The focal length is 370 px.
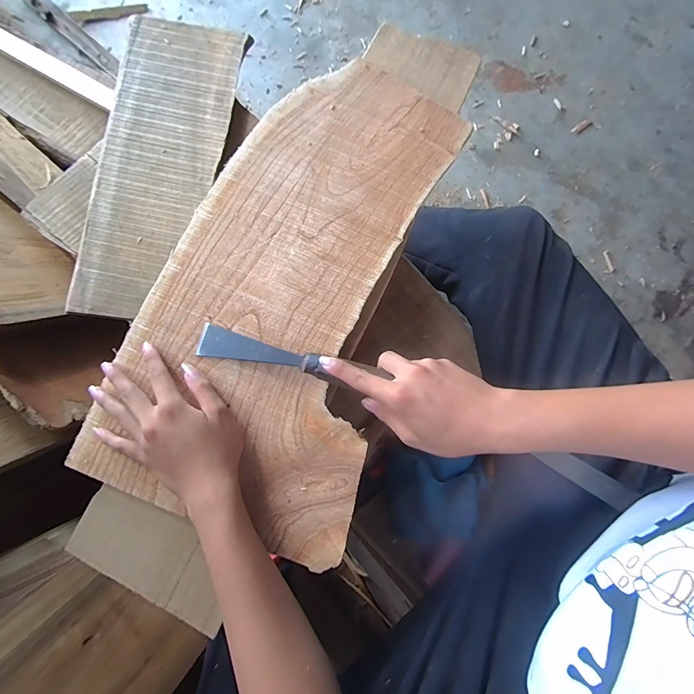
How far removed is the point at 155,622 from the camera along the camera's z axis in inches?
19.63

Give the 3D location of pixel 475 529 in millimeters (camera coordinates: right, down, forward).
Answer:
(151, 215, 431)

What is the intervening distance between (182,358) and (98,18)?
123.3 centimetres

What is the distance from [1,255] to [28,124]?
0.33 meters

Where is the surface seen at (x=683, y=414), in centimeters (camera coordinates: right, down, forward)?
(24.9, 5.0, 27.0)

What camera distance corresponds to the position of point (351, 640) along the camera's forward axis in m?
0.66

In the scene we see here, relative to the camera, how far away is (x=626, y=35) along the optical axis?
969 mm

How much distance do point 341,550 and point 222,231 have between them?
36.5cm

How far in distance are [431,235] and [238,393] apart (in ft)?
1.33

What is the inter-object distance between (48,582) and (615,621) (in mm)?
628

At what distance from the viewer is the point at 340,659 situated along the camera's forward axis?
0.63m

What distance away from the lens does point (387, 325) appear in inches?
21.22

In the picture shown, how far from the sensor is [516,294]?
0.48 m

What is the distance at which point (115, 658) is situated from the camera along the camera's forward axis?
439mm

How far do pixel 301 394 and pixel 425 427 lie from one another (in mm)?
139

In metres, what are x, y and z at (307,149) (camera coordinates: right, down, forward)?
(-0.046, -0.230, 0.425)

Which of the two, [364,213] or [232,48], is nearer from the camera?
[364,213]

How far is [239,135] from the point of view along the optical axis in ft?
1.92

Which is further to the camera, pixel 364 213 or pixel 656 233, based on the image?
pixel 656 233

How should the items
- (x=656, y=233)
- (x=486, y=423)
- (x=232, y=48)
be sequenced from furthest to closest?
(x=656, y=233)
(x=232, y=48)
(x=486, y=423)

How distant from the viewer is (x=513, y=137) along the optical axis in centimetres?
93.7

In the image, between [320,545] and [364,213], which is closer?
[320,545]

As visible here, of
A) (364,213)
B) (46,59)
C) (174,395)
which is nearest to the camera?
(174,395)
